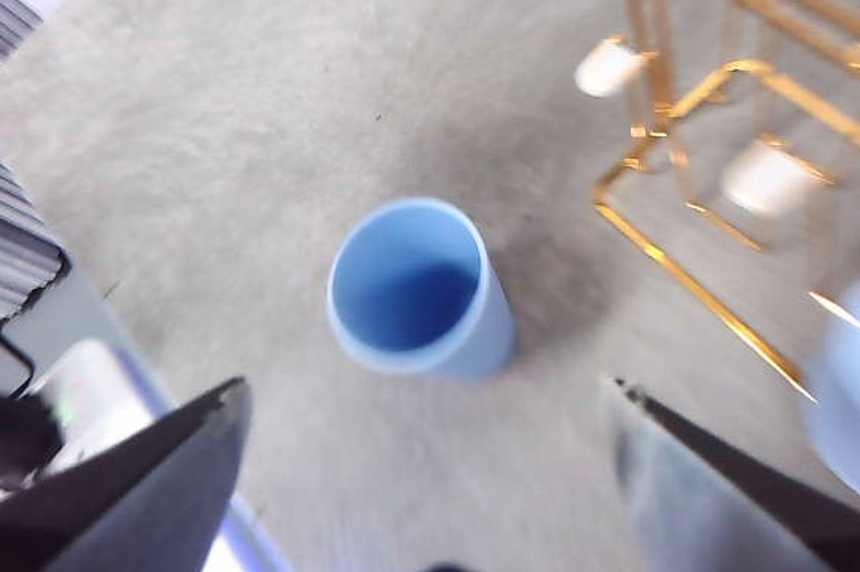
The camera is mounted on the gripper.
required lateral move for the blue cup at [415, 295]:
left
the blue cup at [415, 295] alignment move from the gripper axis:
left: 1.3 centimetres, down: 8.8 centimetres
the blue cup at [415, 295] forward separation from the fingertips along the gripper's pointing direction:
24.6 centimetres
